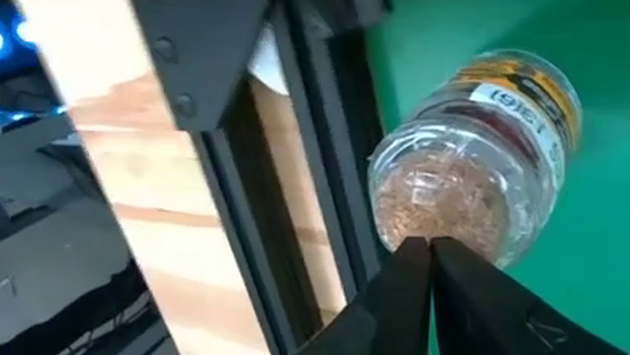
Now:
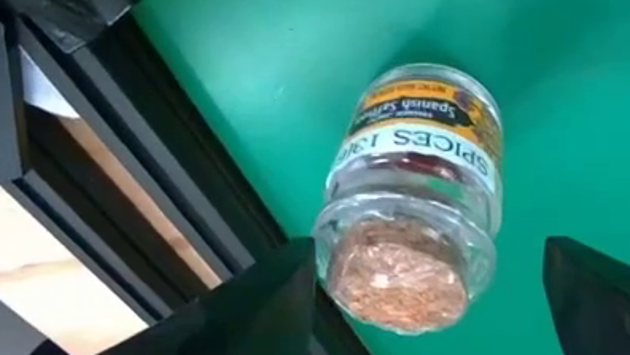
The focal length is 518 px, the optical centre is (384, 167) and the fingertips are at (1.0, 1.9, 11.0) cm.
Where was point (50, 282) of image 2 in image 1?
[175, 230]
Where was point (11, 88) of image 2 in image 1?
[244, 54]
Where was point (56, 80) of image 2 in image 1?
[285, 58]
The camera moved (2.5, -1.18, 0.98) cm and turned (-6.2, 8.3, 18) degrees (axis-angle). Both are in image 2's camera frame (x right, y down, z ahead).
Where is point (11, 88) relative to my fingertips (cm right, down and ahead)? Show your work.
Match in image 1: (244, 54)
Lens distortion: small
Corrected for the turn = (244, 54) rotated by (6.2, -8.3, -18) degrees = (115, 52)
Parallax in x = 115 - 11 = 104 px
Pixels from centre = 115 - 384 = -269 px
Depth = (focal length * move right - pixels from centre * move ahead) / parallax = (518 * 2.5 - (-269) * 0.98) / 104 = (1295 - (-263.62)) / 104 = 1558.62 / 104 = 15.0 cm
Right of the camera ≈ -11.0 cm
Down from the camera ≈ -2.3 cm
Offset = (right, down, depth) - fingertips = (-11.0, -2.3, 15.0) - (1.0, 1.9, 11.0) = (-12.0, -4.2, 4.0) cm
Is that point where the fingertips would close? no
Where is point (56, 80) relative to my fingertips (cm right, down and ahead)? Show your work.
Match in image 1: (285, 58)
Lens distortion: small
Corrected for the turn = (285, 58) rotated by (6.2, -8.3, -18) degrees = (161, 44)
Parallax in x = 161 - 56 = 105 px
Pixels from centre = 161 - 384 = -223 px
Depth = (focal length * move right - pixels from centre * move ahead) / parallax = (518 * 2.5 - (-223) * 0.98) / 105 = (1295 - (-218.54)) / 105 = 1513.54 / 105 = 14.4 cm
Right of the camera = (x - centre x) * depth / focal length = (56 - 384) * 14.4 / 518 = -9.1 cm
Down from the camera = (y - centre y) * depth / focal length = (80 - 167) * 14.4 / 518 = -2.4 cm
Offset = (right, down, depth) - fingertips = (-9.1, -2.4, 14.4) - (1.0, 1.9, 11.0) = (-10.1, -4.3, 3.4) cm
Is that point where the fingertips would close? no
